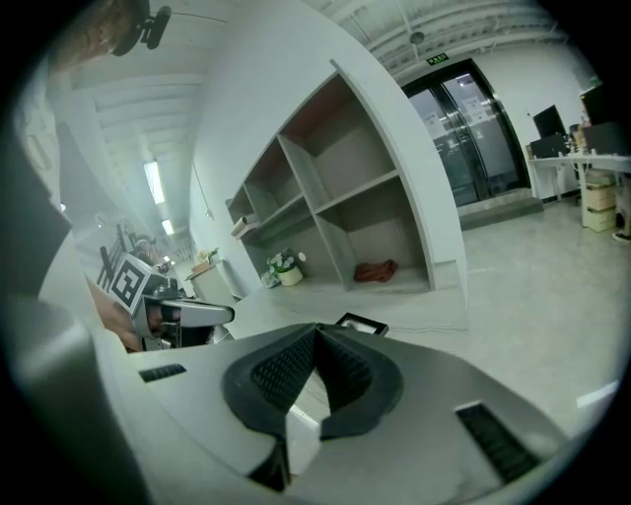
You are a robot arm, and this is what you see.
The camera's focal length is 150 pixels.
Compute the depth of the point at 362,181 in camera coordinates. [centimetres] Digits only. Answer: 42.4
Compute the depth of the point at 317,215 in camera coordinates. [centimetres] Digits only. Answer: 43.4
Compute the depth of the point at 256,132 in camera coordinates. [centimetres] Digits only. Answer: 61.9
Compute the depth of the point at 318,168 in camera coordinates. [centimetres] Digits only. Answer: 48.5
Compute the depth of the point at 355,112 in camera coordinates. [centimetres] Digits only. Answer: 34.0
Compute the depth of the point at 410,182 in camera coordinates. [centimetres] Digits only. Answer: 28.7
